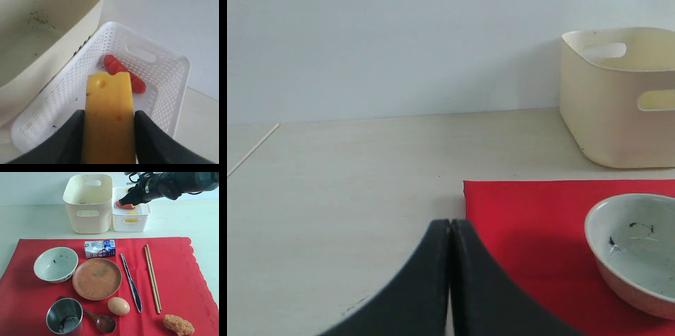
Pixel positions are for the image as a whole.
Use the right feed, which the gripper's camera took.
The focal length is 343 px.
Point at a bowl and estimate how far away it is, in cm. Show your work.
Location: (636, 245)
Endpoints: (629, 193), (629, 304)
Span in pixels = 304 - 193 = 111 px
Physical span ≈ 10.3 cm
Depth = focal length * physical span / span in pixels = 343 * 10.3 / 111 = 31.8 cm
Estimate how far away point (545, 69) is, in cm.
65.3
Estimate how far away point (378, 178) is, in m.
0.51
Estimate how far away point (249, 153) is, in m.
0.61
